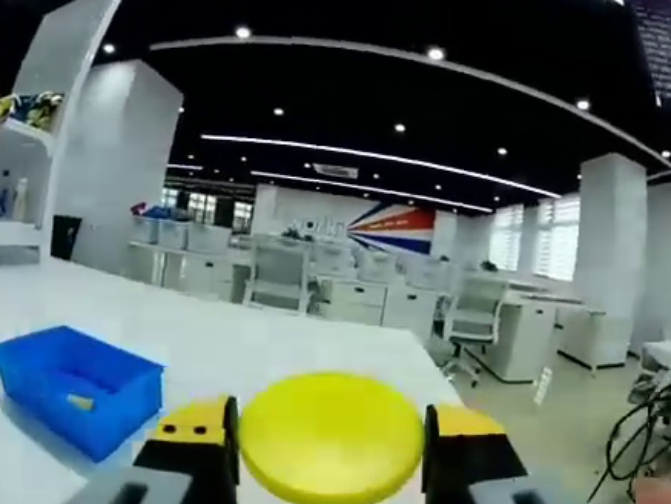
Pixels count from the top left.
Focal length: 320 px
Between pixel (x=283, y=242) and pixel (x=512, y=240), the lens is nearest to pixel (x=283, y=242).
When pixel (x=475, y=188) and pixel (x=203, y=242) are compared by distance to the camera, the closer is pixel (x=203, y=242).
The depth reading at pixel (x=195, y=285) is 2.46 m.
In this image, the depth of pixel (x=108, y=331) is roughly 0.60 m.
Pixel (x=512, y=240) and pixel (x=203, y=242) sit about 5.21 m from each other.
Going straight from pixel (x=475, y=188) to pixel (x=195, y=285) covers 4.59 m.
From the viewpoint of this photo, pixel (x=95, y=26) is 0.88 m away.
